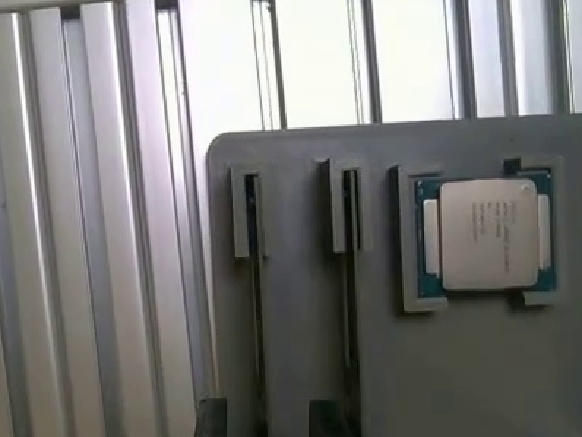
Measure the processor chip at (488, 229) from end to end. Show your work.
Actual size ≈ 4.3 cm
Endpoints: (486, 179), (492, 289)
Size in pixels = √((492 − 486)² + (289 − 179)²) = 110 px
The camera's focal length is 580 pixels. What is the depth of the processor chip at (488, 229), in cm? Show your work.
Distance = focal length × actual size ÷ size in pixels = 580 × 4.3 ÷ 110 = 22.7 cm
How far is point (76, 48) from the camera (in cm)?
24.6
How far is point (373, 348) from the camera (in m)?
0.236
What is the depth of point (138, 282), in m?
0.246
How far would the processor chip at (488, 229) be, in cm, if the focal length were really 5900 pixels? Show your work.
Distance = focal length × actual size ÷ size in pixels = 5900 × 4.3 ÷ 110 = 230.6 cm
